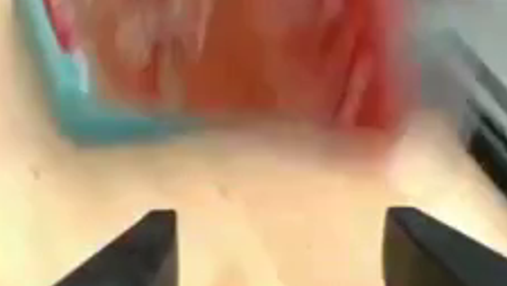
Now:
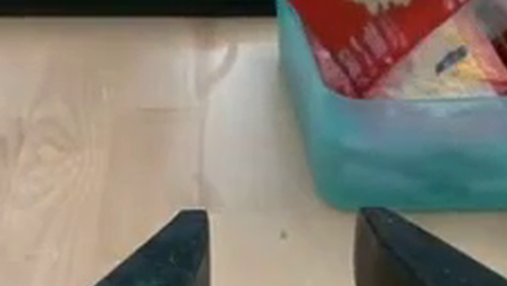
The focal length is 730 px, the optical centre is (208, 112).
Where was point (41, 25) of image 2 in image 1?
out of view
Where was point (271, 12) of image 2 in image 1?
out of view
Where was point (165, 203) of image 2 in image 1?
out of view
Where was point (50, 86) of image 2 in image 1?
out of view
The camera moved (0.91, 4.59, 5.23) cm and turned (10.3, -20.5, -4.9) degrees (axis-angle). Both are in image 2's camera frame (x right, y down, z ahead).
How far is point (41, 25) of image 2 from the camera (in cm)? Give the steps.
Same point in image 1: out of view, so can't triangulate
Estimated depth ≈ 49.9 cm
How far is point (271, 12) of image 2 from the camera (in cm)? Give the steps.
Same point in image 1: out of view, so can't triangulate
Estimated depth ≈ 51.4 cm
